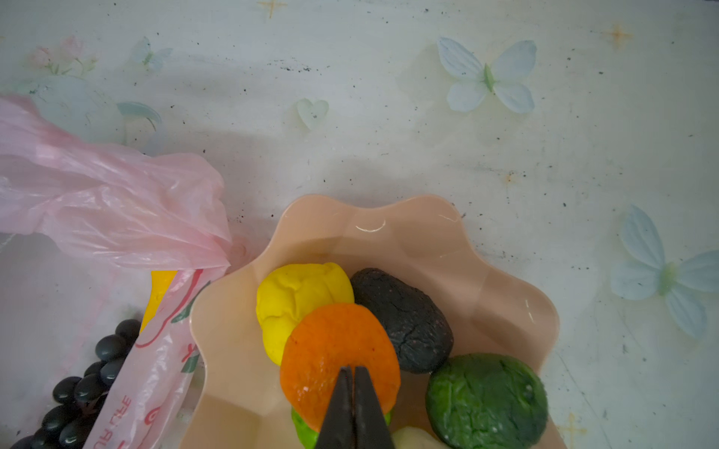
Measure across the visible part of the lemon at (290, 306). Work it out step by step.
Physical span ≈ 6.2 cm
Edge pixels: (262, 330), (338, 265)
Apparent span = √((338 − 262)² + (330 − 265)²) = 100 px
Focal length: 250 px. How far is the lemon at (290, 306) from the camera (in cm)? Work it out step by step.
Distance from the camera = focal length × physical span / apparent span = 250 × 6.2 / 100 = 15.5 cm
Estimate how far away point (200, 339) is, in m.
0.171
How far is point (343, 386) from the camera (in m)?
0.080
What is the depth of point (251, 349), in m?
0.195
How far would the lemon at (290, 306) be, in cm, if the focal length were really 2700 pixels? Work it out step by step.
Distance from the camera = focal length × physical span / apparent span = 2700 × 6.2 / 100 = 167.4 cm
